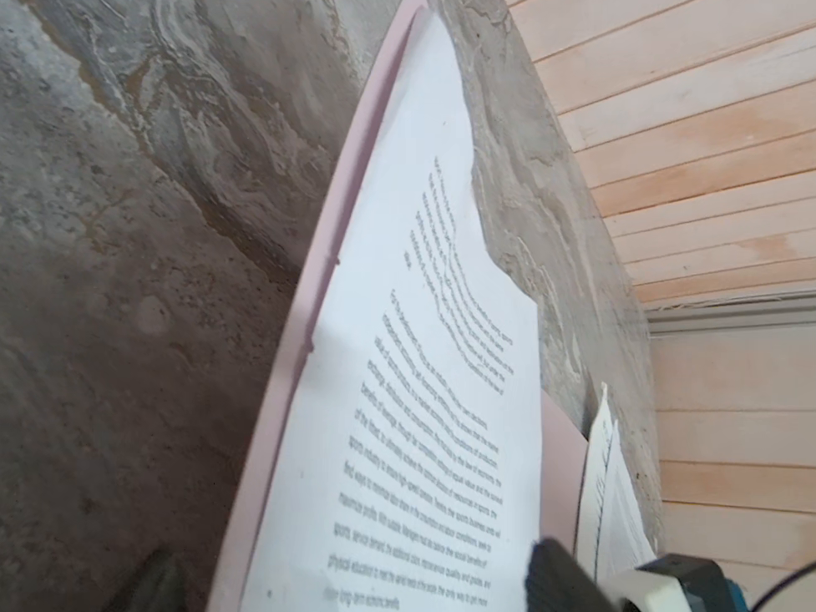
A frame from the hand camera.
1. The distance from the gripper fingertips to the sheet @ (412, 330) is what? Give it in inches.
I'd put it at 3.8 in.
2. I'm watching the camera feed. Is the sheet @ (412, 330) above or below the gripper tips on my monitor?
The sheet @ (412, 330) appears above the gripper tips in the image.
